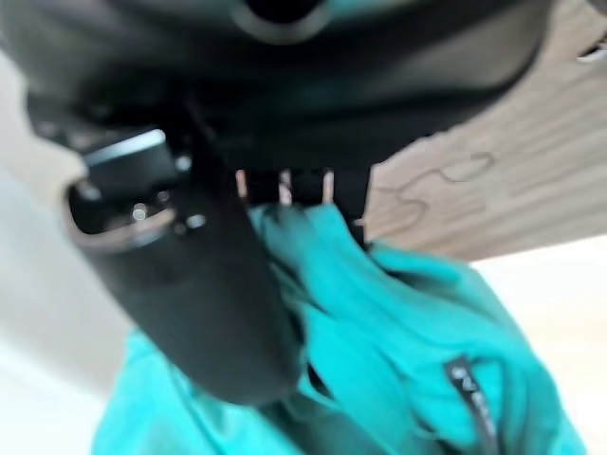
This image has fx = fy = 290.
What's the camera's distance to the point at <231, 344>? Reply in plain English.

The point at <231, 344> sits about 0.071 m away.

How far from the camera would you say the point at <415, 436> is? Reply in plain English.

About 0.090 m from the camera.

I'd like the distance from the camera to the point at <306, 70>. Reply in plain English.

Depth: 0.048 m.

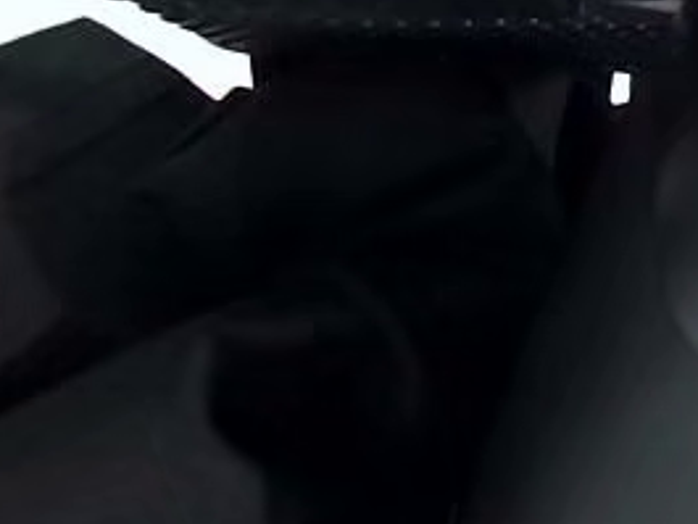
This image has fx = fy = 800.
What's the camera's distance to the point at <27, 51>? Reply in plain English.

The point at <27, 51> sits about 0.132 m away.

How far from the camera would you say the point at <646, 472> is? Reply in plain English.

About 0.062 m from the camera.

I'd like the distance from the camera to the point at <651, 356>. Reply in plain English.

Depth: 0.059 m.

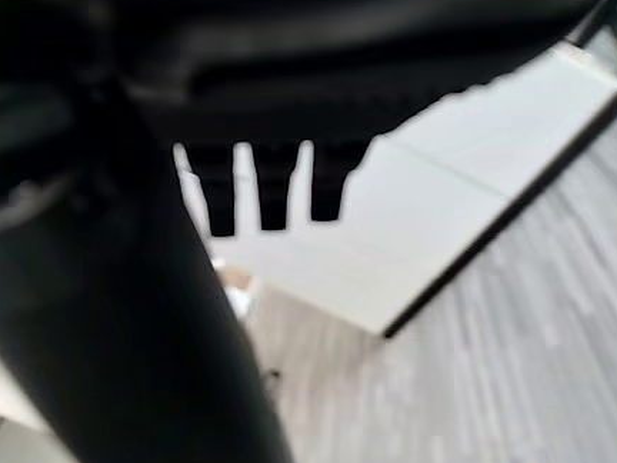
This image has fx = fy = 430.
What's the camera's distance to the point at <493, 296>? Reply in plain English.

The point at <493, 296> sits about 1.165 m away.

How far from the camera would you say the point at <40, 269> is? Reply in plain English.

About 0.057 m from the camera.

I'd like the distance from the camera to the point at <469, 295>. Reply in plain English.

Depth: 1.262 m.

